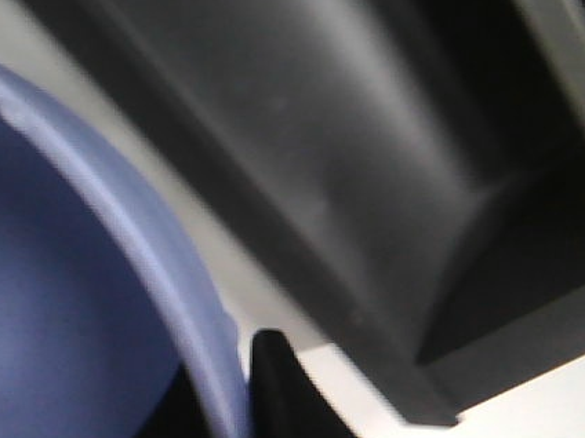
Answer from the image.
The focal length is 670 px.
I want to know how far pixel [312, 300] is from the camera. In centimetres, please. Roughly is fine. 30
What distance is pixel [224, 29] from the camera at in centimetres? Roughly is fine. 26
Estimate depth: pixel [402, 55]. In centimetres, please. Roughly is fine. 30
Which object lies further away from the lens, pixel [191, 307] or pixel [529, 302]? pixel [529, 302]
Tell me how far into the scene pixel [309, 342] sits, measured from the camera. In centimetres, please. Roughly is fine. 40
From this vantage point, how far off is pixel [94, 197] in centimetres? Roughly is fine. 12
